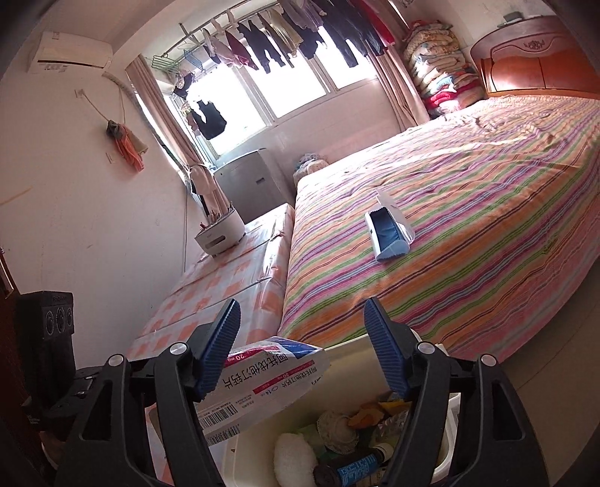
**how about the spot at (420, 147), is it farther than 30 cm from the camera
Yes or no?**
yes

**How far is the spot at (335, 434) from where the picture was taken?**
approx. 25 cm

**Estimate how far from the lens the spot at (278, 107) is.**
approx. 235 cm

